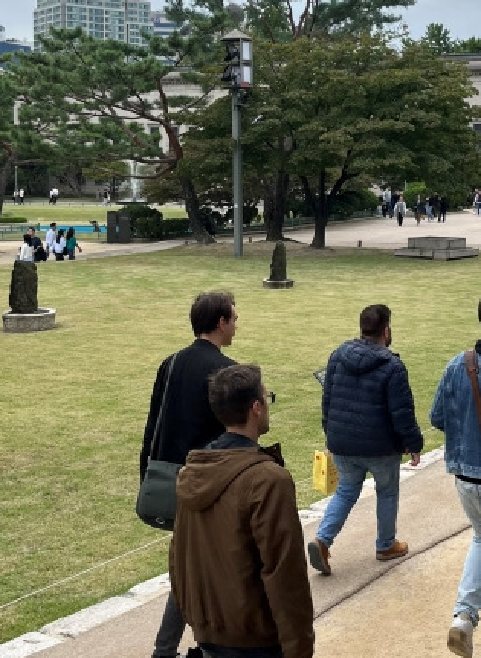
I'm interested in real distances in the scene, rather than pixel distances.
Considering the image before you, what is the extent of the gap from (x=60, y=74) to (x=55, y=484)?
28.4 metres

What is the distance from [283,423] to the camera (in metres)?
11.9

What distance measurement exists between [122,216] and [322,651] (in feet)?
129

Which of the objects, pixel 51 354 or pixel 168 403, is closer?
pixel 168 403

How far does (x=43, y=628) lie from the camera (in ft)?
21.5

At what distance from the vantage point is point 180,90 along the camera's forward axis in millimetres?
71396

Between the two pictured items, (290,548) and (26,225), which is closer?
(290,548)

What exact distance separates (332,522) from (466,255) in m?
28.2

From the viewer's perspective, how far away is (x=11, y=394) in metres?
13.7

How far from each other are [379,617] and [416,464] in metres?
1.02

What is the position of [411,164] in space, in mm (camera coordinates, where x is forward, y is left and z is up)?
(33808, -5579, 5380)

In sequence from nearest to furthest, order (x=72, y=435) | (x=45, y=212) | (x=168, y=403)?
(x=168, y=403) < (x=72, y=435) < (x=45, y=212)

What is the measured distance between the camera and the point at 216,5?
55.2 m

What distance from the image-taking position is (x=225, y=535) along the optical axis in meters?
3.74

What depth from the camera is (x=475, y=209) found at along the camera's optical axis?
60375mm

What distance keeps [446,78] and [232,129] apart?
7.71m

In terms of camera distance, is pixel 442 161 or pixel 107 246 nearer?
pixel 442 161

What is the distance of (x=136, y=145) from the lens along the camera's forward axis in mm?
38106

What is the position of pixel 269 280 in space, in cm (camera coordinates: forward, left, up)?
(2604, -72, 122)

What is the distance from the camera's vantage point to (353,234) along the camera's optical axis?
150 ft

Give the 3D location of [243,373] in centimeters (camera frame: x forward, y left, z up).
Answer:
(389, -1, -16)

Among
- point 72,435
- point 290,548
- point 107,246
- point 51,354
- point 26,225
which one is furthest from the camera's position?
point 26,225

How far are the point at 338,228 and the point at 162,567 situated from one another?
43210mm
